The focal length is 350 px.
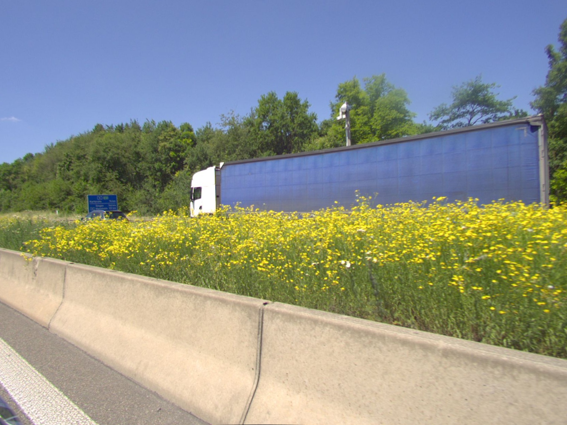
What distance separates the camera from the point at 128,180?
251 feet

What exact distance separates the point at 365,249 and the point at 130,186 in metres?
75.4

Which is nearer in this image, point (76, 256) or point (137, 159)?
point (76, 256)

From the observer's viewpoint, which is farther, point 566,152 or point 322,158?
point 322,158

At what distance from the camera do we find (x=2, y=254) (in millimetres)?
6507

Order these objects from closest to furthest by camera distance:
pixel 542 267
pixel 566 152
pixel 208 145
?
pixel 542 267 → pixel 566 152 → pixel 208 145

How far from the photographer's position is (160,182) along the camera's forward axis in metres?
68.2

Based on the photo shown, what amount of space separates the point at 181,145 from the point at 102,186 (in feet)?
63.4

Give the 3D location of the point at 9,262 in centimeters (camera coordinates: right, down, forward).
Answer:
(-495, 88, 610)

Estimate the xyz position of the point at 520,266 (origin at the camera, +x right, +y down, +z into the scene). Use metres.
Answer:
(1.33, 0.30, 2.09)

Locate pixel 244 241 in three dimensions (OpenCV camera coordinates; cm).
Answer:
(-39, 28, 346)

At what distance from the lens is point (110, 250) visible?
16.8 ft

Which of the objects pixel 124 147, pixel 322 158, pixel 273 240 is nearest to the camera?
pixel 273 240

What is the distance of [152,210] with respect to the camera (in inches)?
2189

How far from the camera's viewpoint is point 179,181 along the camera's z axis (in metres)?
56.6

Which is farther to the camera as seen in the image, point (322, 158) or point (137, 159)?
point (137, 159)

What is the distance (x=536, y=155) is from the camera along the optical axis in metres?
10.5

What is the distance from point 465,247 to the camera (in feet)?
7.73

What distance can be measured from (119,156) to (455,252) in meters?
73.6

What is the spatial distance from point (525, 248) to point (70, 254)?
5.88m

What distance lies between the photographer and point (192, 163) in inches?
2232

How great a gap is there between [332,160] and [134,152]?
215 feet

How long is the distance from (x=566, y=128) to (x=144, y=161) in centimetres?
7152
